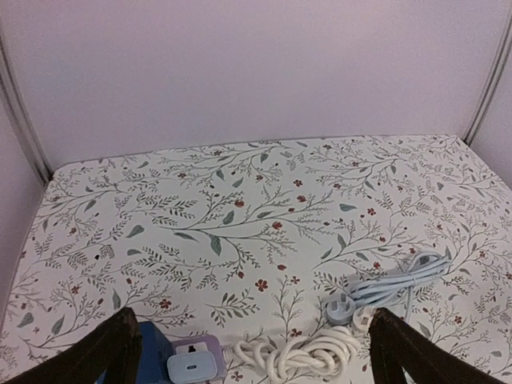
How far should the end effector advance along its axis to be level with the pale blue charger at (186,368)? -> ~2.0 inches
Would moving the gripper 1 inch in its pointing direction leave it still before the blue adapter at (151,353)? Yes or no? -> yes
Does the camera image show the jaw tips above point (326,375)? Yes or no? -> yes
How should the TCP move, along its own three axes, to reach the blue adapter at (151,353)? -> 3.4 inches to the left, 4.7 inches down, 2.1 inches forward
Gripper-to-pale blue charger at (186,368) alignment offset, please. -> 2.3 inches to the left, 5.4 inches down
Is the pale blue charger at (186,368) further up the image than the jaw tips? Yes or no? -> no
